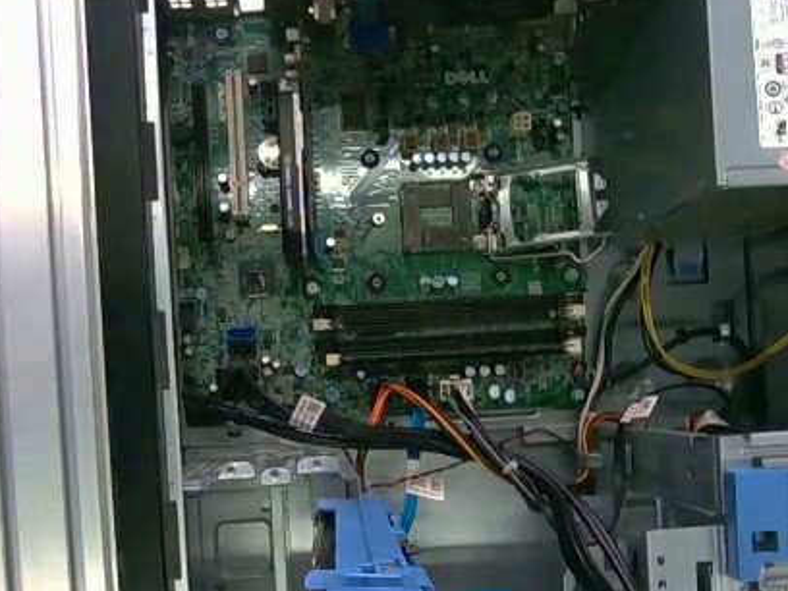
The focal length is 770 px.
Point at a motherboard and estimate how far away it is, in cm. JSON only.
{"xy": [379, 207], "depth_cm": 46.3}
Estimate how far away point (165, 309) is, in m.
0.31
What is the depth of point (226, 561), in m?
0.47
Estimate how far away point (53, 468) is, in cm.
47.7
